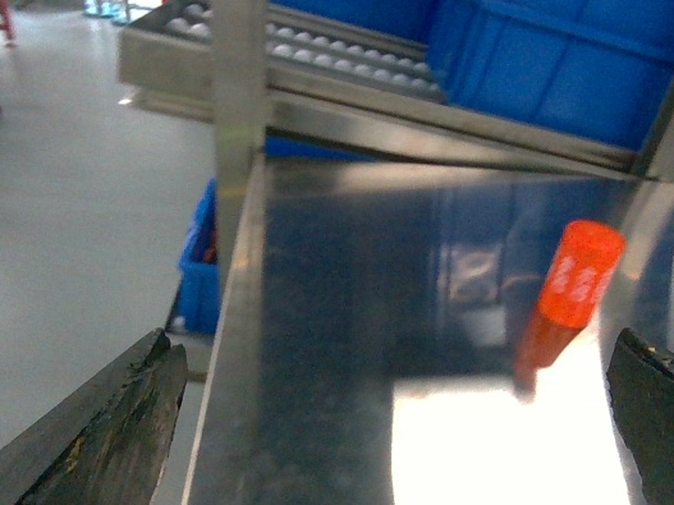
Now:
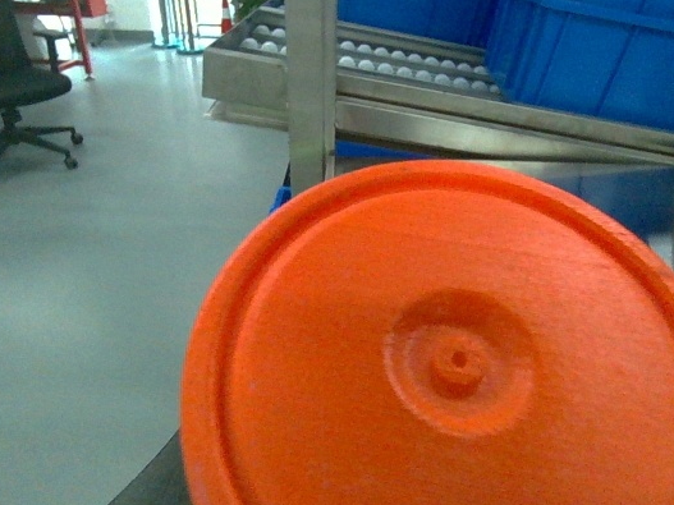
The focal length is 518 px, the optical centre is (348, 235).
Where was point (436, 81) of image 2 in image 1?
[375, 76]
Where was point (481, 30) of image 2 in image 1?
[424, 24]
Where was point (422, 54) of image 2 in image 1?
[363, 46]
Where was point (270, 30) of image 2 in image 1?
[203, 10]
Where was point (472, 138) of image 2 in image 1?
[408, 141]
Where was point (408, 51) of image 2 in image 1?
[349, 42]
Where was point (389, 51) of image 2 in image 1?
[329, 41]
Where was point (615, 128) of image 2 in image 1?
[550, 136]
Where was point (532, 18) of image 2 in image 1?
[473, 19]
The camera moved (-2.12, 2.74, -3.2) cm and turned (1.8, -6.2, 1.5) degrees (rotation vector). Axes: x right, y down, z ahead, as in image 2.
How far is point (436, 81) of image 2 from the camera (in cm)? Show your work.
In image 1: (375, 76)
Lens distortion: small
Without the rotation = (375, 76) rotated by (-1.8, 6.2, -1.5) degrees = (427, 91)
Shift in y = 91 - 81 = 10 px
Pixels from centre = 91 - 235 = -144 px
Depth = (focal length * move down - pixels from centre * move ahead) / shift = (518 * 2.74 - (-144) * (-3.2)) / 10 = (1419.32 - 460.8) / 10 = 958.52 / 10 = 95.9 cm
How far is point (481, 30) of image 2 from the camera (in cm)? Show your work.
In image 1: (424, 24)
Lens distortion: small
Without the rotation = (424, 24) rotated by (-1.8, 6.2, -1.5) degrees = (476, 36)
Shift in y = 36 - 30 = 6 px, too small to triangulate
Depth ≈ 121.4 cm
